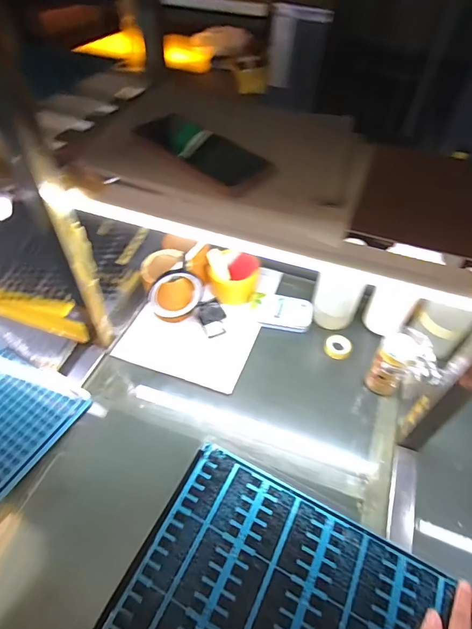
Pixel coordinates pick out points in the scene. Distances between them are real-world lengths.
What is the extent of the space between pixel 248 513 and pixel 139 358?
0.980 ft

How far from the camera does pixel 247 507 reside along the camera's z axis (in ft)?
1.61

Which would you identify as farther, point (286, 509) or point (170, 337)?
point (170, 337)

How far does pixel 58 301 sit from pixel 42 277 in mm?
84

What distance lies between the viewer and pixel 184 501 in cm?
49.3

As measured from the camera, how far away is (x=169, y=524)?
1.561ft

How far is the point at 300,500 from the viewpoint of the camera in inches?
19.66

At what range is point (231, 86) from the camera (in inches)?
57.21

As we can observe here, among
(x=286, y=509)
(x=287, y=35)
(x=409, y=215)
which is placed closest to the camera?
(x=286, y=509)

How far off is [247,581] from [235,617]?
35mm

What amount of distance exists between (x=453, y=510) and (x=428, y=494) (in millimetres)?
47

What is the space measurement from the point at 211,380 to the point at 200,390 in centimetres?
2.4

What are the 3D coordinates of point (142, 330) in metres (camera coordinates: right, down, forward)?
(-0.167, 0.028, 0.674)

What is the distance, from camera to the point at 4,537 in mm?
475

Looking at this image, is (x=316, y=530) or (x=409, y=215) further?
(x=409, y=215)

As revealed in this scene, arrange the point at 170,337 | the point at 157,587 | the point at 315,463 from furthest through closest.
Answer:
the point at 170,337
the point at 315,463
the point at 157,587

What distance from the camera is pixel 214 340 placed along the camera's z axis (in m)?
0.67

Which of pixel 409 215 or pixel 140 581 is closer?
pixel 140 581

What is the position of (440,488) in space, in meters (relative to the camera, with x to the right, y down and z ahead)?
(0.395, 0.337, 0.731)

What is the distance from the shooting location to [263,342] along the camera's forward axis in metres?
0.67

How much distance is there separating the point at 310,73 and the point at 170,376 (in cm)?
115.6

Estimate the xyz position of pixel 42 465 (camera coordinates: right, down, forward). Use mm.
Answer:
(-269, 210, 526)

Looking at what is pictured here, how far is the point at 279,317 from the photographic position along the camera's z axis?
2.227ft
